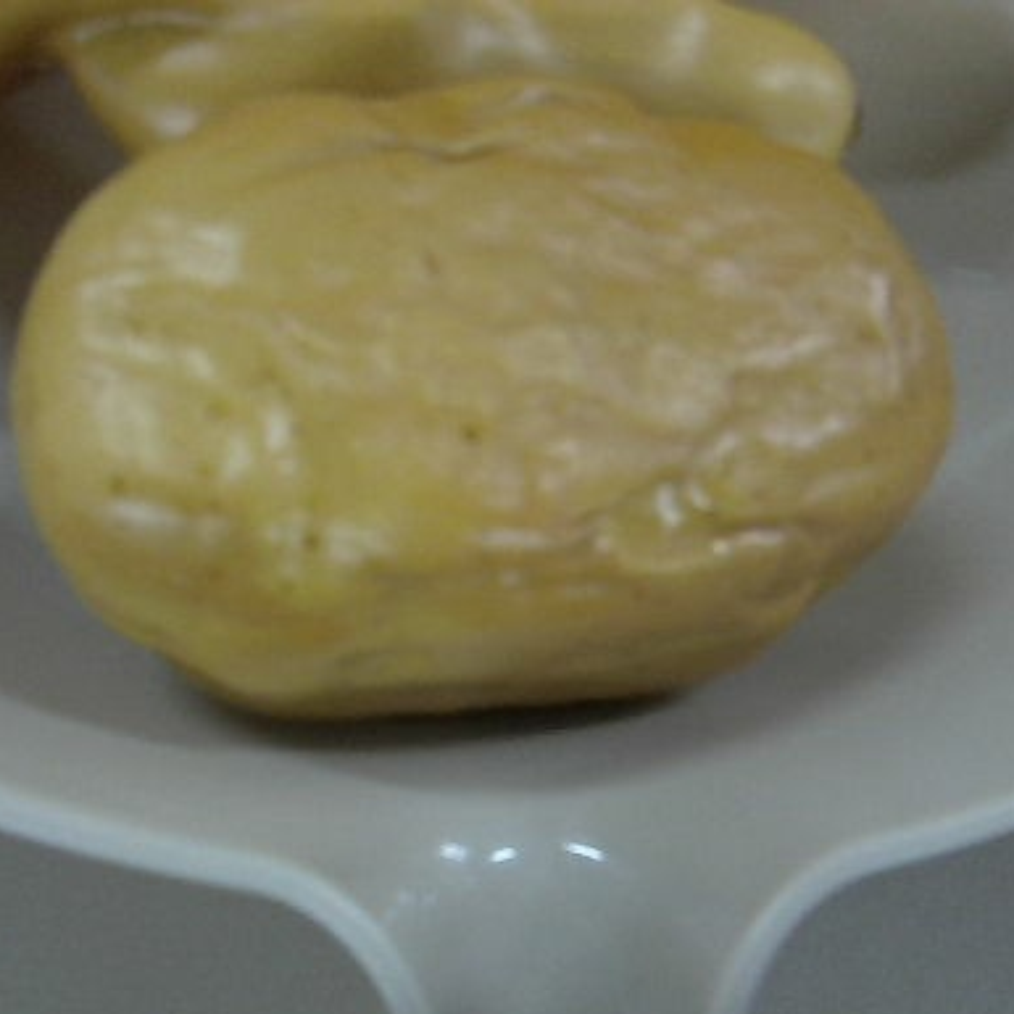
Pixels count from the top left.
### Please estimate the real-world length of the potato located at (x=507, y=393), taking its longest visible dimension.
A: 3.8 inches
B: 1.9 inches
A: 3.8 inches

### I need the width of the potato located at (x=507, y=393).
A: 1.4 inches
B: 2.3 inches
B: 2.3 inches

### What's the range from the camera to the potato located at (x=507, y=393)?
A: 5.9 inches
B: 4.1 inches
B: 4.1 inches

